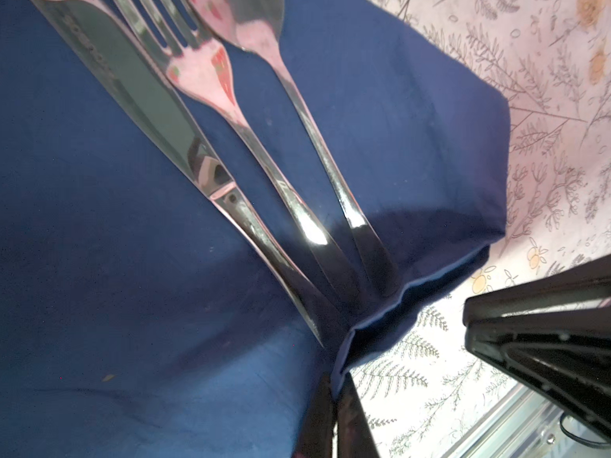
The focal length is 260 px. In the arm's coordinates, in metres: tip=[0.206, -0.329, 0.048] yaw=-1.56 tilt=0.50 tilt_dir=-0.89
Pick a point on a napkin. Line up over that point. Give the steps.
Napkin: pixel (155, 352)
Going straight down, the gripper lands at: (304, 335)
Error right in the image ≈ -0.060 m
Error up in the image ≈ 0.007 m (measured in the arm's xy plane; from this camera angle, the point appears below the landing spot)
Image right, in the arm's axes = (cos(yaw), sin(yaw)) = (cos(-1.56), sin(-1.56)) = (0.011, -1.000)
Image up, in the arm's axes = (-sin(yaw), cos(yaw)) = (1.000, 0.011)
Move = error right * image right + error up * image up = -0.060 * (0.011, -1.000) + 0.007 * (1.000, 0.011) = (0.006, 0.060) m
Target = tip + move = (0.206, -0.329) + (0.006, 0.060) = (0.212, -0.269) m
Length of the move = sqrt(0.006^2 + 0.060^2) = 0.060 m
Lined up to begin with (within 0.02 m)? 0.060 >= 0.02, so no
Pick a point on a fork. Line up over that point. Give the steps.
Fork: pixel (194, 65)
Going straight down, the gripper lands at: (304, 335)
Error right in the image ≈ -0.039 m
Error up in the image ≈ 0.105 m
Image right, in the arm's axes = (cos(yaw), sin(yaw)) = (cos(-1.56), sin(-1.56)) = (0.011, -1.000)
Image up, in the arm's axes = (-sin(yaw), cos(yaw)) = (1.000, 0.011)
Move = error right * image right + error up * image up = -0.039 * (0.011, -1.000) + 0.105 * (1.000, 0.011) = (0.105, 0.040) m
Target = tip + move = (0.206, -0.329) + (0.105, 0.040) = (0.311, -0.289) m
Length of the move = sqrt(0.105^2 + 0.040^2) = 0.112 m
Lined up to begin with (within 0.02 m)? 0.112 >= 0.02, so no
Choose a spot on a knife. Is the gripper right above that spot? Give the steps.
Knife: pixel (74, 10)
Going straight down, the gripper lands at: (304, 335)
Error right in the image ≈ -0.070 m
Error up in the image ≈ 0.115 m
Image right, in the arm's axes = (cos(yaw), sin(yaw)) = (cos(-1.56), sin(-1.56)) = (0.011, -1.000)
Image up, in the arm's axes = (-sin(yaw), cos(yaw)) = (1.000, 0.011)
Move = error right * image right + error up * image up = -0.070 * (0.011, -1.000) + 0.115 * (1.000, 0.011) = (0.114, 0.071) m
Target = tip + move = (0.206, -0.329) + (0.114, 0.071) = (0.320, -0.258) m
Length of the move = sqrt(0.114^2 + 0.071^2) = 0.134 m
Lined up (within 0.02 m)? 0.134 >= 0.02, so no
